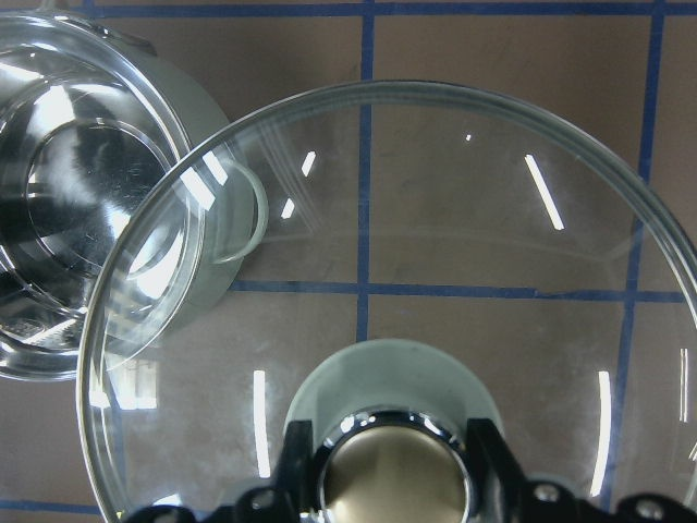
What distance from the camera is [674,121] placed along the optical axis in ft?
1.365

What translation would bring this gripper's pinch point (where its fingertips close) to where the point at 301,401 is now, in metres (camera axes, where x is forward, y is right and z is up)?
(-0.004, -0.027, 0.016)

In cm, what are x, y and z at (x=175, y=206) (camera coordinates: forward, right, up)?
(20.5, -7.3, 2.1)

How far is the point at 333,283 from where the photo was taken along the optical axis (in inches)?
16.27

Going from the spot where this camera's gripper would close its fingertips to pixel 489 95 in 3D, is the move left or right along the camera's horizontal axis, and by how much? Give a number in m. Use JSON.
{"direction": "right", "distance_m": 0.037}

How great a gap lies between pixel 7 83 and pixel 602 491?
0.538 meters

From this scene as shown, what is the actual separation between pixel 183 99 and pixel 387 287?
0.215 meters

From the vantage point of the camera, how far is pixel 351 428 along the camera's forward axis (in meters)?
0.133

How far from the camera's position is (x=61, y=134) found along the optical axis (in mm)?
407

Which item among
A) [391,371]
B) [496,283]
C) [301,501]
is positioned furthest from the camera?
[496,283]

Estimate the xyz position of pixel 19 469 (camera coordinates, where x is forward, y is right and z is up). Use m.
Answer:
(0.507, -0.341, -0.214)

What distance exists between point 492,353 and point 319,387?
0.319 m

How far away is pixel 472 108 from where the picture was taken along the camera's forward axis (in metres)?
0.183

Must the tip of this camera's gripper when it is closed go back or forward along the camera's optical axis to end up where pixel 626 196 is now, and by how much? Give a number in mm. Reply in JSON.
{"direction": "forward", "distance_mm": 20}

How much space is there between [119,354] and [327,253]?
0.206 m

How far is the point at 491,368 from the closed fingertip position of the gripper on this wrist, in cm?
29.9

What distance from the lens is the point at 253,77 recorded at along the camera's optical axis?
1.420 ft

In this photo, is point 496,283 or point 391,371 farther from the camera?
point 496,283

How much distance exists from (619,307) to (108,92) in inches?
17.19

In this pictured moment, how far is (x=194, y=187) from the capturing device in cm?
20.4

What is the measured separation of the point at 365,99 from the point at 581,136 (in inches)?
3.07

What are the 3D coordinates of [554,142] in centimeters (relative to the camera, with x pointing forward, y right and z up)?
(18.1, 7.2, 4.2)

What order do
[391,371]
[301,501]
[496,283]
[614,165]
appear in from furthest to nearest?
[496,283], [614,165], [391,371], [301,501]

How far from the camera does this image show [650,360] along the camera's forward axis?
39.7cm

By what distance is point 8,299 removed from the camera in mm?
391

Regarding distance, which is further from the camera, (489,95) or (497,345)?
(497,345)

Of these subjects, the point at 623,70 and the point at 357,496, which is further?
the point at 623,70
